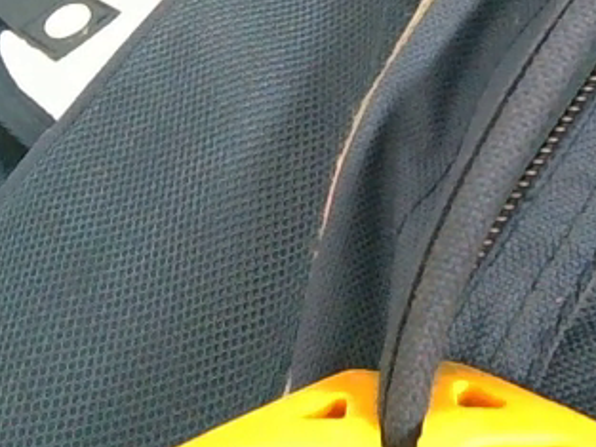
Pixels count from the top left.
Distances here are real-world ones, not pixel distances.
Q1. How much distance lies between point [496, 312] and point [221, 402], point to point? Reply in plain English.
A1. It comes to 2.6 inches.

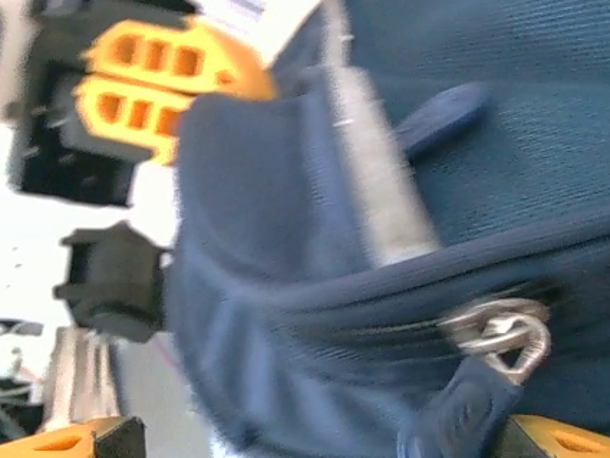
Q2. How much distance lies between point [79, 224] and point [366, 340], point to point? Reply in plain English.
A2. It comes to 18.5 inches.

